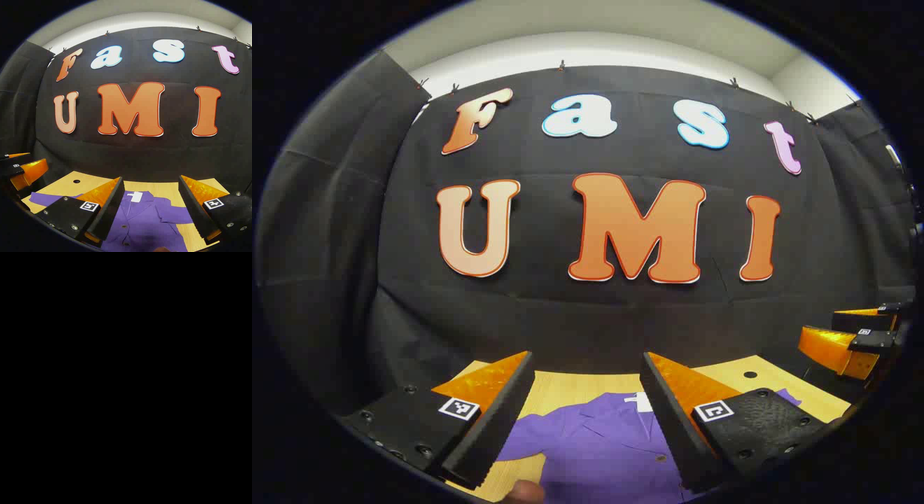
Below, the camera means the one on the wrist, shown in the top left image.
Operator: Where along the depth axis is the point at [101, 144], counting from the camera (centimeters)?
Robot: 65.5 centimeters
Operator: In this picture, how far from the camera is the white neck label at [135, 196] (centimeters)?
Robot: 49.3 centimeters
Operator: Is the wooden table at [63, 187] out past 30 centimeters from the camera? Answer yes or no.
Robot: yes
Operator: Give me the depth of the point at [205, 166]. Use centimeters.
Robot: 52.0 centimeters
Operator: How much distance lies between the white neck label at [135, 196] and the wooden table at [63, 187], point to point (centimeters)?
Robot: 48.7 centimeters
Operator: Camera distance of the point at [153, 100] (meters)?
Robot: 0.499 meters
